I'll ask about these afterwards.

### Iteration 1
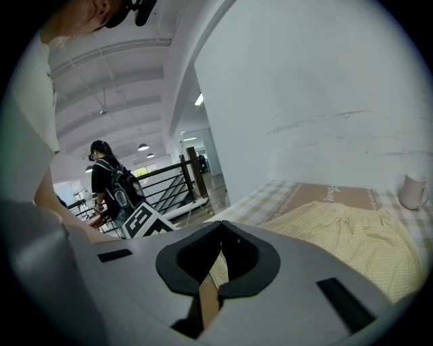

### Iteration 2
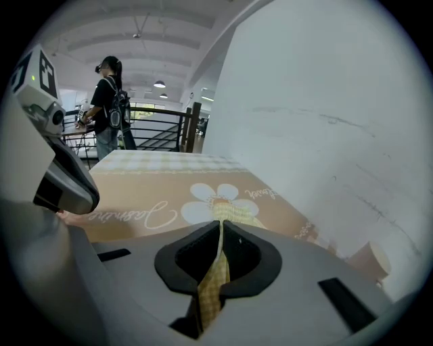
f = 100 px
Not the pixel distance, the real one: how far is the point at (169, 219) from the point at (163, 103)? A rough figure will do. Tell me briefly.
6.1 m
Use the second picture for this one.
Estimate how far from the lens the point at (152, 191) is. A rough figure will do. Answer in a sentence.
I'd estimate 0.2 m.
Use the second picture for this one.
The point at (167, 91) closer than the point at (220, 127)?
No
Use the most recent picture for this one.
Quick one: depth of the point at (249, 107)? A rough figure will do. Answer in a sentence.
That's 0.5 m.
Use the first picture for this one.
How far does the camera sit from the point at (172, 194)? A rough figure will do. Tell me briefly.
2.9 m from the camera.
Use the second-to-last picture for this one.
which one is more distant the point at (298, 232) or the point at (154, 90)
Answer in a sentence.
That would be the point at (154, 90).
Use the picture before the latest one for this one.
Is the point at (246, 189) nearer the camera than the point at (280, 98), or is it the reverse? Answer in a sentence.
That's the point at (280, 98).
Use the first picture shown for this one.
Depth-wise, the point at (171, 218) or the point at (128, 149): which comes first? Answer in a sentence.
The nearer one is the point at (171, 218).
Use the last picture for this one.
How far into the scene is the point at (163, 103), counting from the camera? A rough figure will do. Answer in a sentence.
That's 4.2 m.
